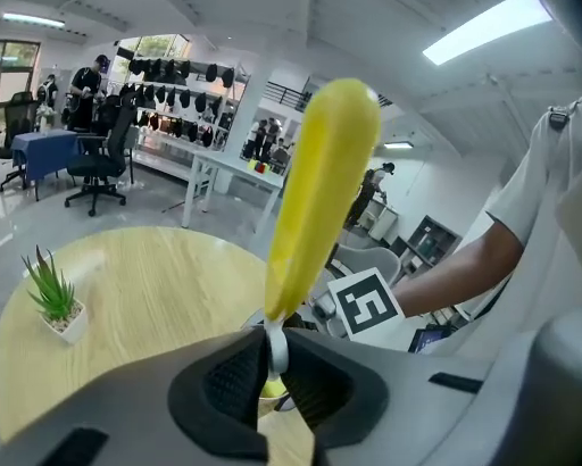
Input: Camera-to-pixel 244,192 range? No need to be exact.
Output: It's roughly 3.3 m from the lens.
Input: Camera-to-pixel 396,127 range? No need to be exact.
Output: It's roughly 3.5 m from the lens.
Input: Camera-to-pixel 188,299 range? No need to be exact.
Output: It's roughly 0.3 m from the lens.
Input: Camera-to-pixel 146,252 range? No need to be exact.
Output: It's roughly 0.3 m from the lens.
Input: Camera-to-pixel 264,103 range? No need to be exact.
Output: It's roughly 6.9 m from the lens.
